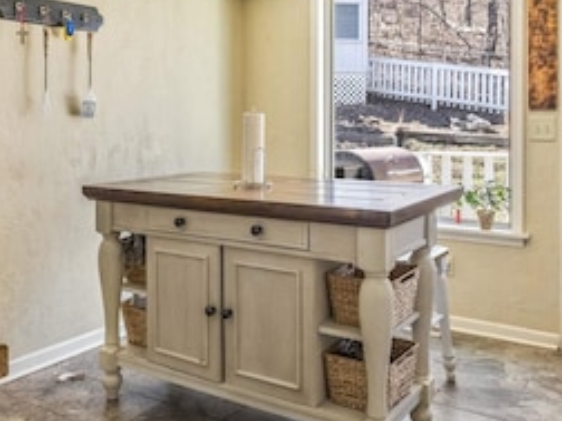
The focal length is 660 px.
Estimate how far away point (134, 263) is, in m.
2.84
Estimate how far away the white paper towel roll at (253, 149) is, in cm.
266.2
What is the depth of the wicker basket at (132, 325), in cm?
270.7
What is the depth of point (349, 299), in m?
2.24
